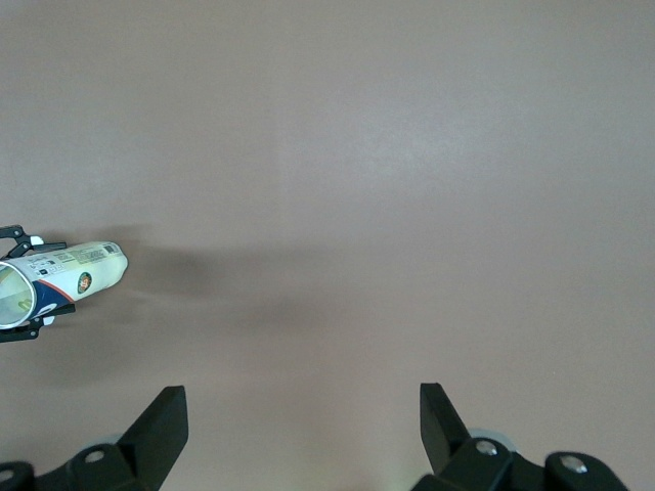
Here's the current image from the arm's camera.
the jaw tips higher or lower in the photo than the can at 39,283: lower
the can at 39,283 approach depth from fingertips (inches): 11
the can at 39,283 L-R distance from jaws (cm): left: 30
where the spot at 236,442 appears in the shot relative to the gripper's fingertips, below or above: below
